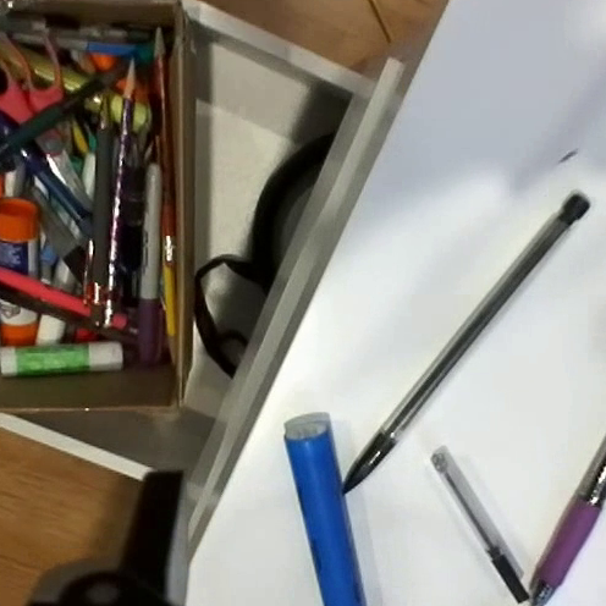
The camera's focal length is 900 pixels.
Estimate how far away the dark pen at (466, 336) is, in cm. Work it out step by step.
Real size ≈ 14.0 cm
Edges: (344, 487), (583, 195)
Apparent size = sqrt((583 - 344)^2 + (487 - 195)^2) = 377 px
Distance from the camera = focal length * real size / apparent size = 900 * 14.0 / 377 = 33.4 cm
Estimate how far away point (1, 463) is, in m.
1.17
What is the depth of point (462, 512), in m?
0.36
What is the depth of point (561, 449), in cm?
35.8
